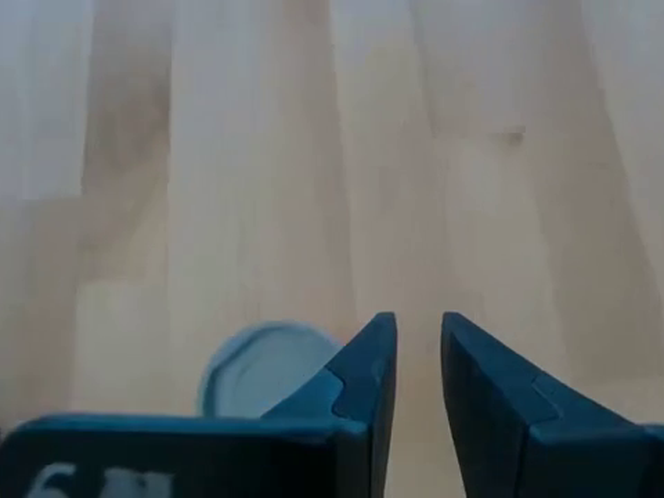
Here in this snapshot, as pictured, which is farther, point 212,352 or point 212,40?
point 212,40

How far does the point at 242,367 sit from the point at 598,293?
0.165 m

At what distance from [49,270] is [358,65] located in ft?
0.645

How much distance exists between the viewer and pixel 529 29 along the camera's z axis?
0.242 meters

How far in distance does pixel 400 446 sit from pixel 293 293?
0.281 feet

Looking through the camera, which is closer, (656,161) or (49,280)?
(656,161)

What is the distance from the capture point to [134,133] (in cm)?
25.9

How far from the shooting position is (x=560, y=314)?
20.0 cm

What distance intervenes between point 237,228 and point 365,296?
0.075 m

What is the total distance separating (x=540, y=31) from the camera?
0.240 meters

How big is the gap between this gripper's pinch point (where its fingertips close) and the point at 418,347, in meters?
0.104

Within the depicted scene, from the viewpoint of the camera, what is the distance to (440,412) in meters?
0.197

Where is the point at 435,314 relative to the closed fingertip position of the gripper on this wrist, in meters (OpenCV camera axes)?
(0.028, 0.011, 0.101)

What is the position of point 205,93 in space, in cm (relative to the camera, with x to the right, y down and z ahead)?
(-7.0, -8.7, 25.9)

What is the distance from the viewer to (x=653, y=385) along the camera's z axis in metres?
0.187

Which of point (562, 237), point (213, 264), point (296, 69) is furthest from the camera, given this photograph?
point (296, 69)

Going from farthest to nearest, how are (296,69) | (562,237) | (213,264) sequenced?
(296,69) > (213,264) > (562,237)

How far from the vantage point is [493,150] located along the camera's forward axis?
226 mm

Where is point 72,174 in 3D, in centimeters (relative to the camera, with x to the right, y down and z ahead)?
(-14.0, -4.0, 25.7)

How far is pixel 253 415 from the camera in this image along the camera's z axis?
183 mm

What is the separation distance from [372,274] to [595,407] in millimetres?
160

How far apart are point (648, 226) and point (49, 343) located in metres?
0.301

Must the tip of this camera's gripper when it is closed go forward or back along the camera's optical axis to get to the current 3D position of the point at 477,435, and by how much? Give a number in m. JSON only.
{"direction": "back", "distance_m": 0.033}

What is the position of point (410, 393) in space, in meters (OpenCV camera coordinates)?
(0.036, 0.066, 0.201)

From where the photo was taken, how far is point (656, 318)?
0.193 metres

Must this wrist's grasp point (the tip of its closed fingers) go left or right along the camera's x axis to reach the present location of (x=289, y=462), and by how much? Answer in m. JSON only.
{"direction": "left", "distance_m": 0.024}

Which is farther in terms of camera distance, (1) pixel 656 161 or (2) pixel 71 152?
(2) pixel 71 152
